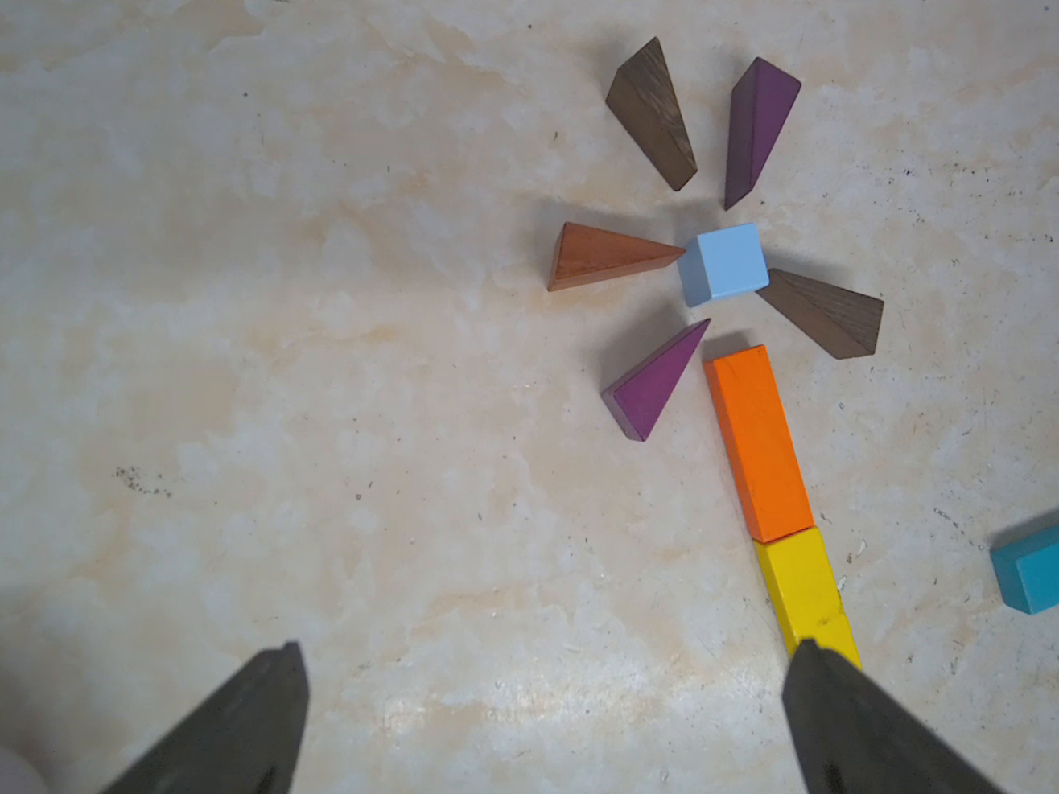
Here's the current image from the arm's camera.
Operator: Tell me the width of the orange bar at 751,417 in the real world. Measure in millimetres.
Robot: 32 mm
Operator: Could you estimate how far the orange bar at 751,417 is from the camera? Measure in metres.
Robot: 0.267 m, roughly.
